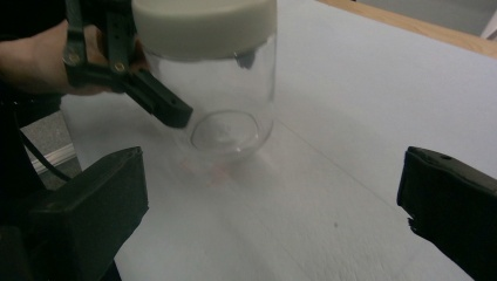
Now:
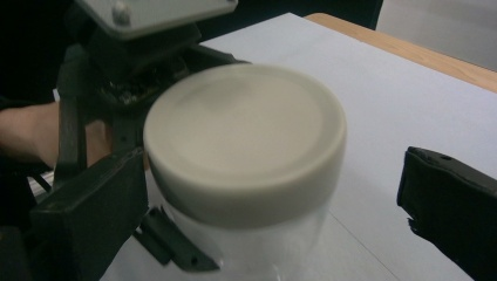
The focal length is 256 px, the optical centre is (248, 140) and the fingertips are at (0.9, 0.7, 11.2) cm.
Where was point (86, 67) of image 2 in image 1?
out of view
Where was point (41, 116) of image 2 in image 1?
[39, 40]
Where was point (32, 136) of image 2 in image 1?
[32, 55]
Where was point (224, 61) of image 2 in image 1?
out of view
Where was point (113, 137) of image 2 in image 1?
[105, 42]
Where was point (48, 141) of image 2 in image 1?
[49, 55]
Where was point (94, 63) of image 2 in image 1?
out of view
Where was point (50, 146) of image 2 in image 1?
[52, 60]
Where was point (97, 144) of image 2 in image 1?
[92, 51]
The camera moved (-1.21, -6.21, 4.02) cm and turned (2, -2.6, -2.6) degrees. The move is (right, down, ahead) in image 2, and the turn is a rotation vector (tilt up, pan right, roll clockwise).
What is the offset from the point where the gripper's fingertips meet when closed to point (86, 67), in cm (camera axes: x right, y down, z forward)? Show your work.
Same point in image 1: out of view, so can't triangulate
Depth: about 12.0 cm
Right of the camera = (x - centre x) * depth / focal length = (86 - 248) * 12.0 / 256 = -7.6 cm
Down from the camera = (y - centre y) * depth / focal length = (67 - 140) * 12.0 / 256 = -3.4 cm
From the fingertips = (right, down, depth) - fingertips = (-7.6, -3.4, 12.0) - (0.9, 0.7, 11.2) = (-8.5, -4.1, 0.8) cm
Between the fingers? no
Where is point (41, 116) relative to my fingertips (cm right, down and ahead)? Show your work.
Same point in image 1: (39, 40)
Lens distortion: small
Corrected for the turn = (39, 40) rotated by (-2, 2.6, 2.6) degrees = (64, 45)
Parallax in y = 45 - 116 = -71 px
Pixels from centre = 45 - 140 = -95 px
Depth = (focal length * move down - pixels from centre * move ahead) / parallax = (256 * (-6.21) - (-95) * 4.02) / (-71) = (-1589.76 - (-381.9)) / (-71) = -1207.86 / (-71) = 17.0 cm
Right of the camera: about -13.9 cm
Down from the camera: about -1.6 cm
From the fingertips = (right, down, depth) - fingertips = (-13.9, -1.6, 17.0) - (0.9, 0.7, 11.2) = (-14.8, -2.3, 5.8) cm
Between the fingers? no
